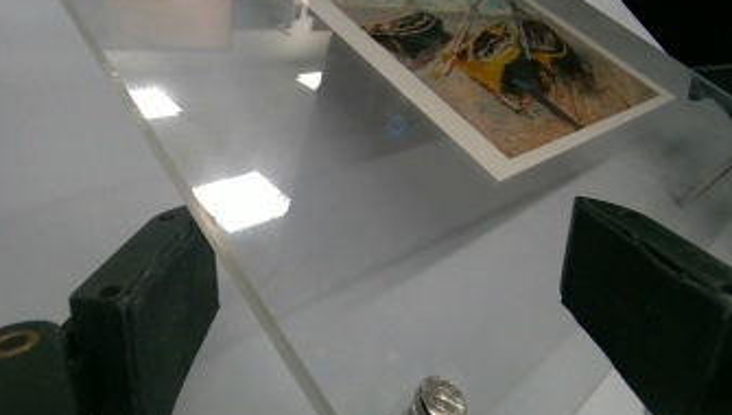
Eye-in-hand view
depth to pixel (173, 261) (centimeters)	7.0
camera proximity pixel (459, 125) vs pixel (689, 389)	pixel (689, 389)
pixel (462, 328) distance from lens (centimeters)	16.7
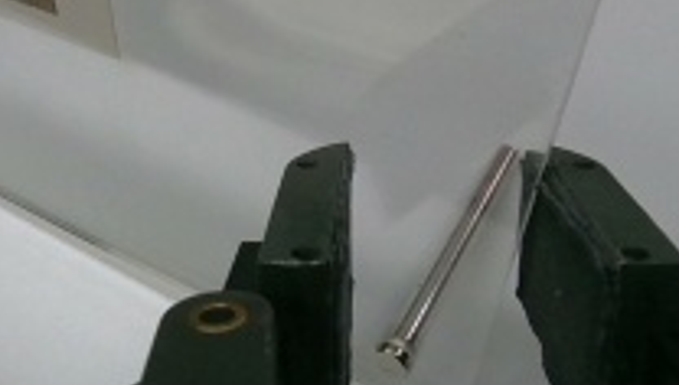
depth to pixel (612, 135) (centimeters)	17.5
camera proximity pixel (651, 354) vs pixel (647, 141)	pixel (651, 354)
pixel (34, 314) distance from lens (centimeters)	15.5
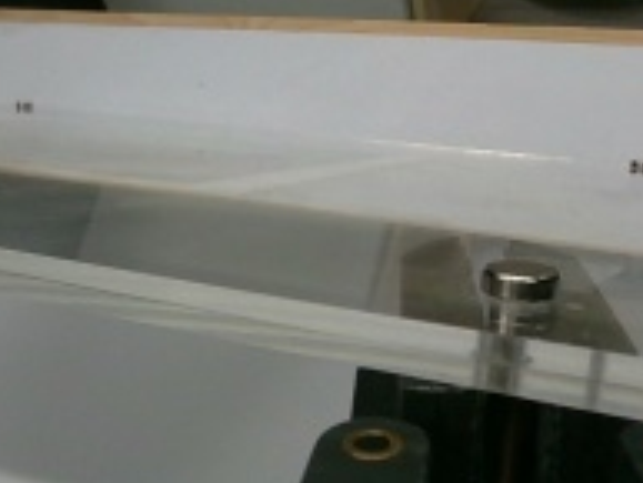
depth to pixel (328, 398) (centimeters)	22.2
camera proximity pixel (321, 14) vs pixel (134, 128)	pixel (134, 128)
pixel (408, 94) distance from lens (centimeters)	35.0
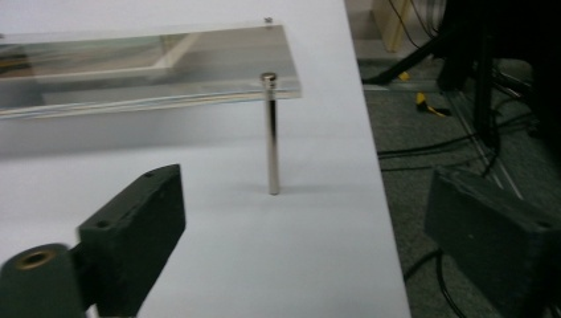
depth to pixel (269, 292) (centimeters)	13.6
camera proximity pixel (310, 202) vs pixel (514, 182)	pixel (310, 202)
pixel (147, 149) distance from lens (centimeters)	20.6
